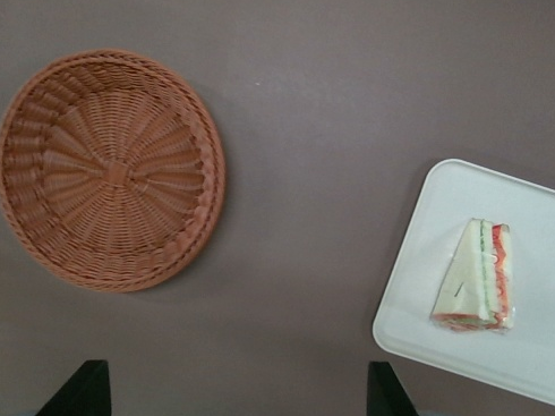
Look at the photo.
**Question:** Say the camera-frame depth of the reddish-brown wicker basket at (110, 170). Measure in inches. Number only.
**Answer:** 22.6

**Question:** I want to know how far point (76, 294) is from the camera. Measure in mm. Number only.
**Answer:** 606

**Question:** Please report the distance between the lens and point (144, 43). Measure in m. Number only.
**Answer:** 0.570

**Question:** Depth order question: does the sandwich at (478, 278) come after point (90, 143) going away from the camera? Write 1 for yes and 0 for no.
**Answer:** 0

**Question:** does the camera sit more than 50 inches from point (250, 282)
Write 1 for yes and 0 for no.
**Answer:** 0

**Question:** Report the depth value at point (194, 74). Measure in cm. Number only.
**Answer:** 56.9

